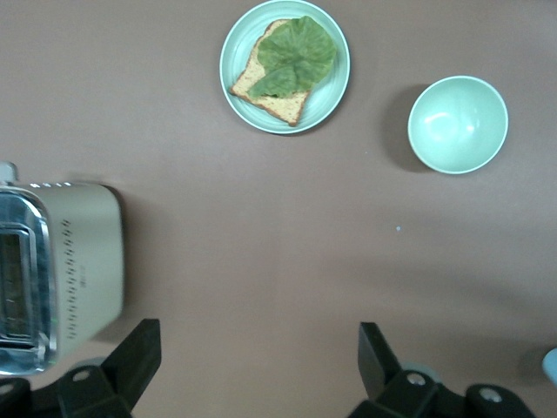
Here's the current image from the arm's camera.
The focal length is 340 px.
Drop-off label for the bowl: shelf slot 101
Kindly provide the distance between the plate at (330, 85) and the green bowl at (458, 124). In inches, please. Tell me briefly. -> ~7.9in
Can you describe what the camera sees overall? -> The camera looks down on a plain greyish-brown surface with some food, dishes and a kitchen appliance spread out on it. Dark gripper parts show along the bottom edge, and a small piece of a light blue object is cut off at the right edge.
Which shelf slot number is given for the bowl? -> The bowl should go in shelf slot 101.
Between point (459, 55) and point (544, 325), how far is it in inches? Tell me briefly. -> approx 17.6in
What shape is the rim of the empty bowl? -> The rim of the bowl is round.
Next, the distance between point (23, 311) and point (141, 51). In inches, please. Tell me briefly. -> Best guess: 16.6in.
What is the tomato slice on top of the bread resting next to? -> There is no tomato slice on the bread; what lies on it is a green leaf.
